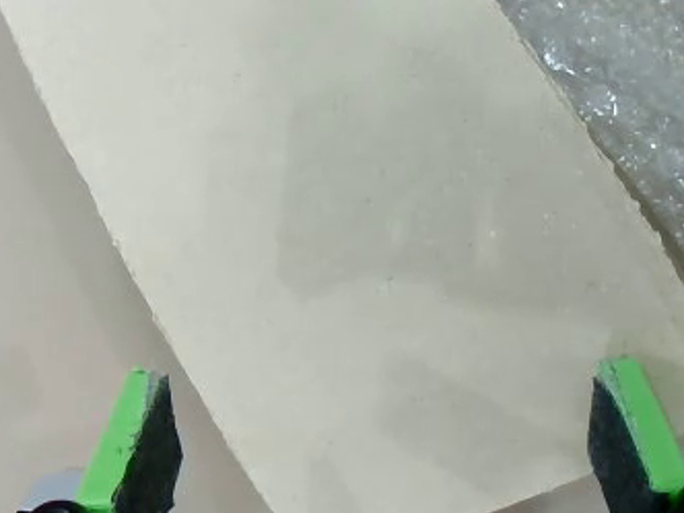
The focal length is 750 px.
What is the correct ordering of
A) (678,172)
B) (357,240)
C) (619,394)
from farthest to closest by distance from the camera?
(678,172)
(357,240)
(619,394)

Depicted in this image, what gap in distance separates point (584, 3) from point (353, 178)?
114mm

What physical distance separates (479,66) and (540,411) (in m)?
0.070

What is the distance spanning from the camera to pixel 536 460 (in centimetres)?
15.1

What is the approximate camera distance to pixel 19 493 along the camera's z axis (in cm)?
24.7

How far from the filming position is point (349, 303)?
160mm

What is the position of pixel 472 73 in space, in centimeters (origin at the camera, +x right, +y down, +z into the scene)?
(2.5, -3.5, 13.8)

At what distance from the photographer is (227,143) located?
0.535ft

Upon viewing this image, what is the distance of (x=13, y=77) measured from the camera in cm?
24.9

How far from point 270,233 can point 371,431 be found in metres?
0.049

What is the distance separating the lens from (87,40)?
0.176 m

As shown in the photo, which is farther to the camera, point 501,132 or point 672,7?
point 672,7

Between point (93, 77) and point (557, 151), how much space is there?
0.114 m

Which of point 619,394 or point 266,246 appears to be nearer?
point 619,394

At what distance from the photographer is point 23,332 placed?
0.247m

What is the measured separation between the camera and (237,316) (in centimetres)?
17.1

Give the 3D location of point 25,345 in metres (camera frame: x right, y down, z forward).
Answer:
(-0.111, 0.033, 0.247)

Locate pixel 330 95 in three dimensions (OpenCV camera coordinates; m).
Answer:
(-0.002, -0.033, 0.151)

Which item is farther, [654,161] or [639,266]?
[654,161]

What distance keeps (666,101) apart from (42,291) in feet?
0.701

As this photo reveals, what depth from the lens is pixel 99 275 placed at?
0.242m

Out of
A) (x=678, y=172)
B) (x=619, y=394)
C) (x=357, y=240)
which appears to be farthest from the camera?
(x=678, y=172)

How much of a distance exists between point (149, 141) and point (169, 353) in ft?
0.282
